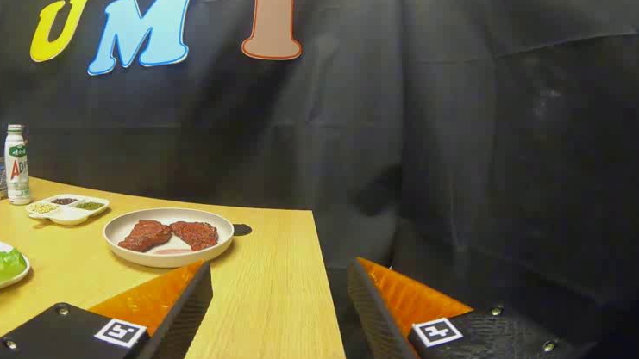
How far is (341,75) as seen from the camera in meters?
0.63

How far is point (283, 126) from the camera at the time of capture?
647 millimetres

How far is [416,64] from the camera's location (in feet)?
1.95

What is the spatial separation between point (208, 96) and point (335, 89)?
31.5 cm

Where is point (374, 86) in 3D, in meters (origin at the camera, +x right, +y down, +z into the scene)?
(0.135, -0.247, 0.623)

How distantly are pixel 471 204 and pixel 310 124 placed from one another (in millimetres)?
434

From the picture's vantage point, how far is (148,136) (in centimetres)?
64.2

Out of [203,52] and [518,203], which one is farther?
[203,52]

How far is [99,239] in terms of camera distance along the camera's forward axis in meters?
0.32

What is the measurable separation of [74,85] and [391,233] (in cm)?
111.1

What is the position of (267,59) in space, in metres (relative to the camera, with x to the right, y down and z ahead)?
(-0.119, -0.329, 0.612)

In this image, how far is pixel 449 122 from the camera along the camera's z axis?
0.59 meters

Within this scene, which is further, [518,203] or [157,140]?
[157,140]

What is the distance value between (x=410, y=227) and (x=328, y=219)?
0.729 feet

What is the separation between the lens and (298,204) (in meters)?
0.67

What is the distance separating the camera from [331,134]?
652mm

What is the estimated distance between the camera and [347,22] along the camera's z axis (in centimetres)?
57.6

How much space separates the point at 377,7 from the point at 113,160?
85.5cm

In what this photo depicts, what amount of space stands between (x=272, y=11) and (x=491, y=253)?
0.86 meters

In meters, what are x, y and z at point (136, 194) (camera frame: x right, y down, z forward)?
(-0.499, 0.059, 0.663)
